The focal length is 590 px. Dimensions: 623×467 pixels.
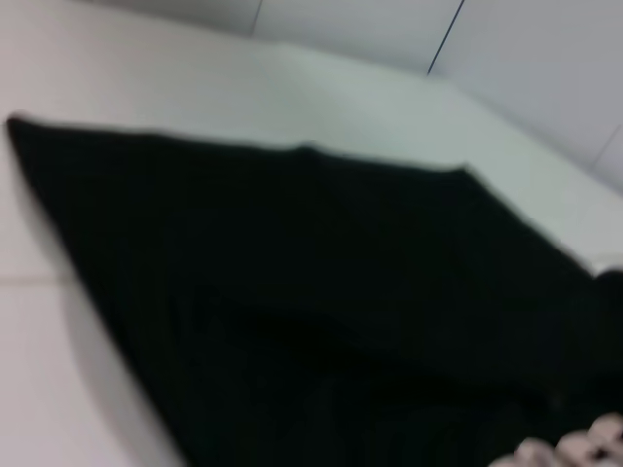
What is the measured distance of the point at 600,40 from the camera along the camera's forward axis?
3.073 feet

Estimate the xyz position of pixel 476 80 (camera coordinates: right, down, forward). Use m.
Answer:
(0.318, -0.292, 1.109)

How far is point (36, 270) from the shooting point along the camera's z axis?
349mm

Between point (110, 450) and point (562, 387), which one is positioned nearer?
point (110, 450)

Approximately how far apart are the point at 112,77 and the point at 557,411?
21.32 inches

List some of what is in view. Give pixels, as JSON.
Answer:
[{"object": "white lettering", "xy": [575, 449]}, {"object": "black shirt", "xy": [321, 291]}]

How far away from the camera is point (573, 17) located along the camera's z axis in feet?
3.173

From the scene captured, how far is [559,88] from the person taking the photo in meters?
0.990

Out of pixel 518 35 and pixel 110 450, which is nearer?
pixel 110 450

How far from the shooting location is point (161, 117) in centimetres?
61.3

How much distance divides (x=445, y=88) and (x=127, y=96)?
2.340 feet

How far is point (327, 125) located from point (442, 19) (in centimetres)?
49.7

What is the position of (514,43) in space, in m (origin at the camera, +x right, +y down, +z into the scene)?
(0.367, -0.341, 1.050)

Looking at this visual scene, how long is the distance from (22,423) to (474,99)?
40.19 inches

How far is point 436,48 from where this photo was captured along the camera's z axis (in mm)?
1163

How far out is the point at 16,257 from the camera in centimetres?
35.4

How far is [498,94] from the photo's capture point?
1075mm

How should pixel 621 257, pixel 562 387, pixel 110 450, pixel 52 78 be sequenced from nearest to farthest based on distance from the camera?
1. pixel 110 450
2. pixel 562 387
3. pixel 52 78
4. pixel 621 257
